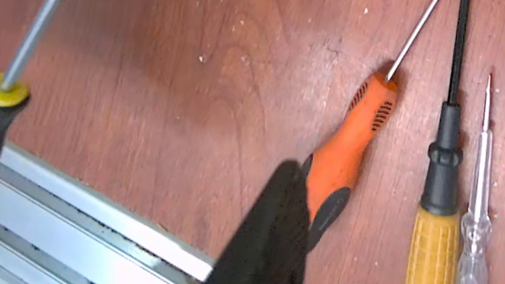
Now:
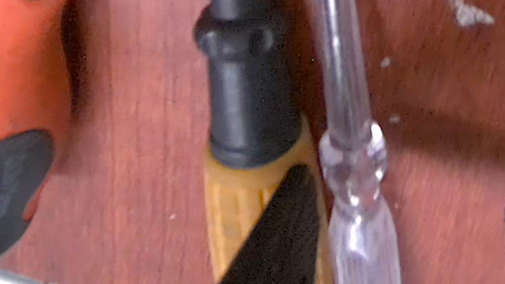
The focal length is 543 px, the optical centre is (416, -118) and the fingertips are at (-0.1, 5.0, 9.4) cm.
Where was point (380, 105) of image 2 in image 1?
[490, 204]
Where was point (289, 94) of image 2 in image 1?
[456, 188]
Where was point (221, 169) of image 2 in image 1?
[425, 213]
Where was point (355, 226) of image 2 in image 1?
[471, 263]
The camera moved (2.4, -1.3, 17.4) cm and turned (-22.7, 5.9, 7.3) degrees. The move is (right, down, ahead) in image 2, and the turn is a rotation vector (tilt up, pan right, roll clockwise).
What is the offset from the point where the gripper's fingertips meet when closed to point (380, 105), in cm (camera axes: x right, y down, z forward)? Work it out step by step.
Same point in image 1: (490, 204)
Lens distortion: small, but non-square pixels can throw off triangulation
Estimated depth ≈ 10.7 cm
Right of the camera ≈ -0.7 cm
Down from the camera ≈ 4.1 cm
From the fingertips = (right, down, depth) - fingertips = (-0.7, 4.1, 10.7) - (-0.1, 5.0, 9.4) = (-0.6, -0.9, 1.3) cm
Between the fingers? no
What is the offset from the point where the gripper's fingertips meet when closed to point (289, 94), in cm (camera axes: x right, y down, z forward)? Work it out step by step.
Same point in image 1: (456, 188)
Lens distortion: small, but non-square pixels can throw off triangulation
Estimated depth ≈ 9.8 cm
Right of the camera ≈ -2.3 cm
Down from the camera ≈ 3.6 cm
From the fingertips = (right, down, depth) - fingertips = (-2.3, 3.6, 9.8) - (-0.1, 5.0, 9.4) = (-2.2, -1.4, 0.4) cm
Between the fingers? maybe
